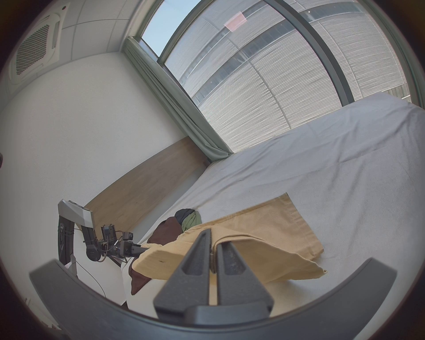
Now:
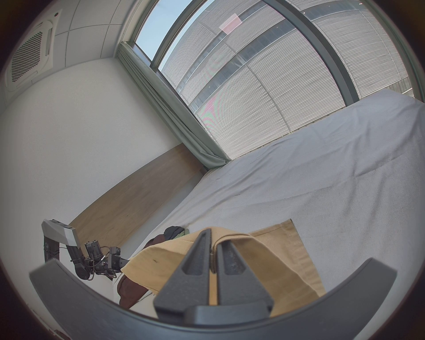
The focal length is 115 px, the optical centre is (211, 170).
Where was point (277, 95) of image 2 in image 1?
[278, 92]
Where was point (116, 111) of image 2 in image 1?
[125, 104]
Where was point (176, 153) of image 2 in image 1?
[182, 145]
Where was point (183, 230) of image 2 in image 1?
[193, 211]
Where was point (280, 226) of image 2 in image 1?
[278, 198]
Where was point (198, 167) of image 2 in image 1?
[202, 160]
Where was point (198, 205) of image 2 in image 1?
[205, 191]
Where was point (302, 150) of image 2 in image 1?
[298, 143]
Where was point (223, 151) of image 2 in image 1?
[226, 145]
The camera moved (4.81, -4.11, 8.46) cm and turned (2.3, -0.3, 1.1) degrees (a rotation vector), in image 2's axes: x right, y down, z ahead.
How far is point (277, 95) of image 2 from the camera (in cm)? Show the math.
Same point in image 1: (278, 92)
Lens distortion: too large to triangulate
Estimated depth ≈ 77.4 cm
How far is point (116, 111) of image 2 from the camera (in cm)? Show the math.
Same point in image 1: (125, 104)
Lens distortion: too large to triangulate
Estimated depth ≈ 95.6 cm
